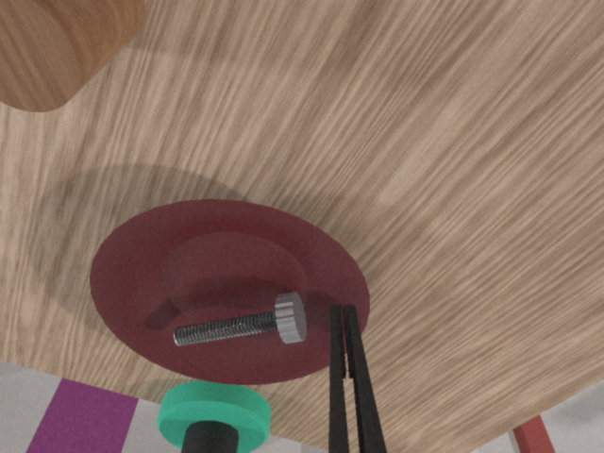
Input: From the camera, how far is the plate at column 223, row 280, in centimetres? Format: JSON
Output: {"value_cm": 26.4}
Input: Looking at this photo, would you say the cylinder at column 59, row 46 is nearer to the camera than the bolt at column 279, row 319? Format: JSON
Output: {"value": true}
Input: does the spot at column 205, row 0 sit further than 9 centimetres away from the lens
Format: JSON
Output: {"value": true}
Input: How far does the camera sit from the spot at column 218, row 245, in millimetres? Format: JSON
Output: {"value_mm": 246}
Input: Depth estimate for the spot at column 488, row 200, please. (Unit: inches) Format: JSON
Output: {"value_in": 9.0}
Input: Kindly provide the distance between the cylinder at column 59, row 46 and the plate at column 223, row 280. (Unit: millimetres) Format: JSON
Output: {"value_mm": 166}
